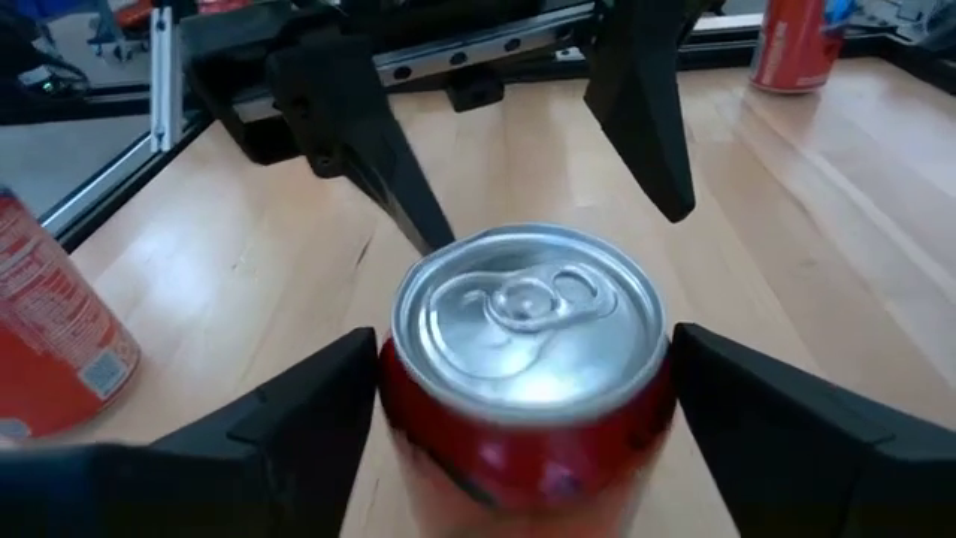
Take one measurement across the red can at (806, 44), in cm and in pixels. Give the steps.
Actual size: about 6.6 cm
Endpoints: (761, 32), (839, 53)
Apparent size = sqrt((839 - 761)^2 + (53 - 32)^2) = 81 px
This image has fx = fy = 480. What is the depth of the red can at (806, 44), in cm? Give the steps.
Depth = focal length * actual size / apparent size = 480 * 6.6 / 81 = 39.1 cm
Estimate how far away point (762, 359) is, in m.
0.083
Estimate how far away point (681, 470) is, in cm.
19.0
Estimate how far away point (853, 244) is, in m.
0.279
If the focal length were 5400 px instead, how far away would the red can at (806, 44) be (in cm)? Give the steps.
Depth = focal length * actual size / apparent size = 5400 * 6.6 / 81 = 440.0 cm
